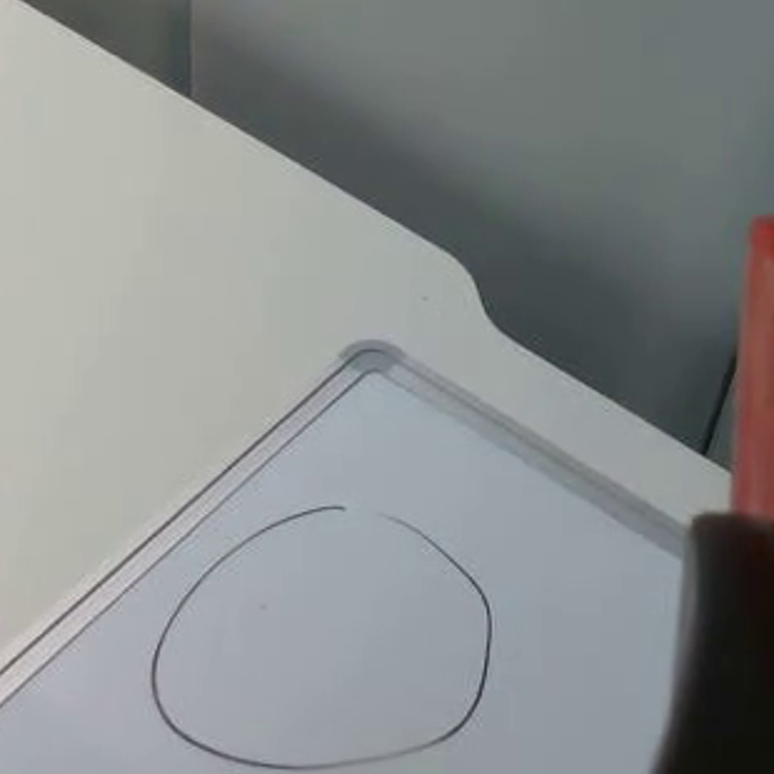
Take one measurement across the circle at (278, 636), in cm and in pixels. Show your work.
Physical size: about 13.4 cm
Edges: (161, 636), (490, 636)
Apparent size = 490 - 161 = 329 px
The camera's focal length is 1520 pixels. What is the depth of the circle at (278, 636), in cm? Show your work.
Depth = focal length * physical size / apparent size = 1520 * 13.4 / 329 = 61.9 cm
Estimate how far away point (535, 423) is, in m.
0.736
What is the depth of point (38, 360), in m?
0.721
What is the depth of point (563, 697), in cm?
62.1
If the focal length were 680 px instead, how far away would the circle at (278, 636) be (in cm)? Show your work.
Depth = focal length * physical size / apparent size = 680 * 13.4 / 329 = 27.7 cm
